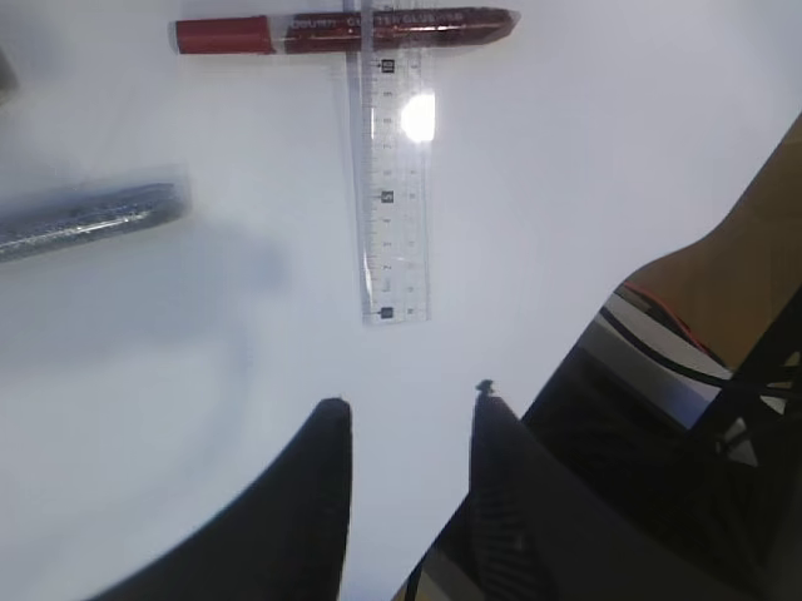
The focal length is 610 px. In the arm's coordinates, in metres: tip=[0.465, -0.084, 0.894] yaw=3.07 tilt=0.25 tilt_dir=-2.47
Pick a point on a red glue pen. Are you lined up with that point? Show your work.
Red glue pen: pixel (345, 28)
Going straight down, the gripper lands at: (344, 290)
Gap right in the image: about 0.001 m
Gap up in the image: about 0.100 m
Image right, in the arm's axes = (cos(yaw), sin(yaw)) = (cos(3.07), sin(3.07)) = (-0.997, 0.072)
Image up, in the arm's axes = (-sin(yaw), cos(yaw)) = (-0.072, -0.997)
Move = gap right * image right + gap up * image up = 0.001 * (-0.997, 0.072) + 0.100 * (-0.072, -0.997) = (-0.008, -0.100) m
Goal = tip + move = (0.465, -0.084) + (-0.008, -0.100) = (0.457, -0.184) m
Length of the move = sqrt((-0.008)^2 + (-0.100)^2) = 0.100 m
Lined up (within 0.02 m)? 0.100 >= 0.02, so no
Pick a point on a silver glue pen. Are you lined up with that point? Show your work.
Silver glue pen: pixel (88, 217)
Going straight down, the gripper lands at: (344, 290)
Gap right in the image: about -0.092 m
Gap up in the image: about 0.031 m
Image right, in the arm's axes = (cos(yaw), sin(yaw)) = (cos(3.07), sin(3.07)) = (-0.997, 0.072)
Image up, in the arm's axes = (-sin(yaw), cos(yaw)) = (-0.072, -0.997)
Move = gap right * image right + gap up * image up = -0.092 * (-0.997, 0.072) + 0.031 * (-0.072, -0.997) = (0.089, -0.038) m
Goal = tip + move = (0.465, -0.084) + (0.089, -0.038) = (0.554, -0.122) m
Length of the move = sqrt(0.089^2 + (-0.038)^2) = 0.097 m
Lined up (within 0.02 m)? 0.097 >= 0.02, so no
